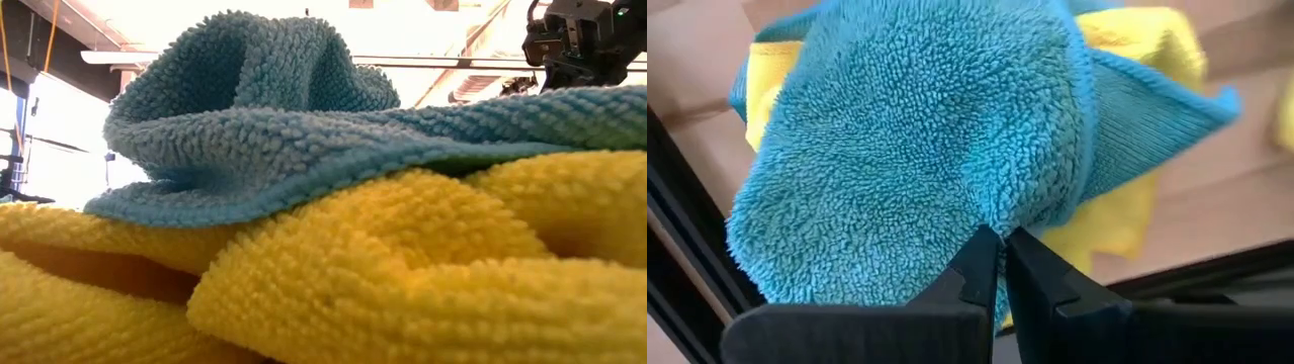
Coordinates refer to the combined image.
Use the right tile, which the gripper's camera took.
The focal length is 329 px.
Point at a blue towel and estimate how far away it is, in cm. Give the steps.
Position in the image: (920, 152)
Edges: (758, 152), (1180, 152)
Apparent span = 1180 - 758 = 422 px
Real span: about 13.8 cm
Depth = focal length * real span / apparent span = 329 * 13.8 / 422 = 10.8 cm
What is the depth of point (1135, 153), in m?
0.102
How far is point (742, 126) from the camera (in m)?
0.194
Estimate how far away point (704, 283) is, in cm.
22.8
